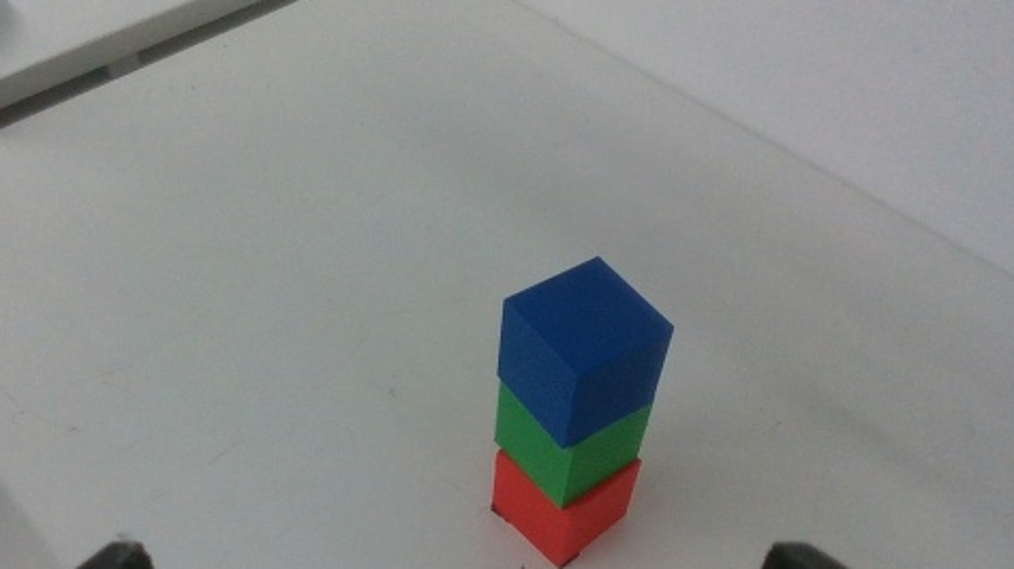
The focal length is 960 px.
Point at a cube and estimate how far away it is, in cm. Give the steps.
Location: (582, 330)
Edges: (510, 387), (654, 310)
Size in pixels = sqrt((654 - 510)^2 + (387 - 310)^2) = 163 px
True size ≈ 6.8 cm
Depth = focal length * true size / size in pixels = 960 * 6.8 / 163 = 40.0 cm
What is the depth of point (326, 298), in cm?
60.2
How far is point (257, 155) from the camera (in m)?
0.694
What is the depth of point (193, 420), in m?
0.540
